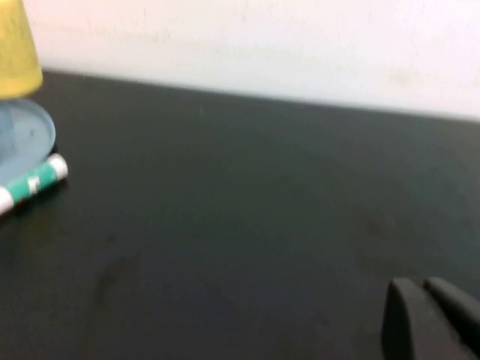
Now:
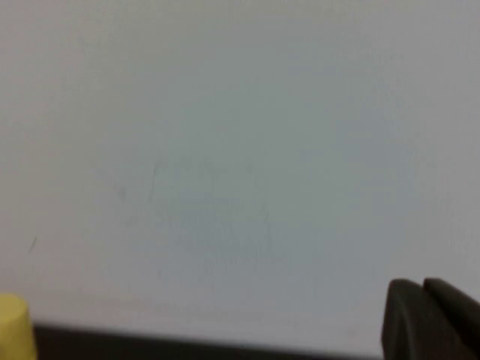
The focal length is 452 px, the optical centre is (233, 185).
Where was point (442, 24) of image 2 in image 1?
out of view
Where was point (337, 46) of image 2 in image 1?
out of view
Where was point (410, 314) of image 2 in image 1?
on the gripper
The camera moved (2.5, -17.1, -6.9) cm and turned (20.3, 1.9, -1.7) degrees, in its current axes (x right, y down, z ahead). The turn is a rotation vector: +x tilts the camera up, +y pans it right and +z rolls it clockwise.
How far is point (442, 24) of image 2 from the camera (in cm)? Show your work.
In image 1: out of view, so can't triangulate
Depth by eye ≈ 43.4 cm
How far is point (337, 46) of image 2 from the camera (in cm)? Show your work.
In image 1: out of view, so can't triangulate
Depth by eye ≈ 44.7 cm
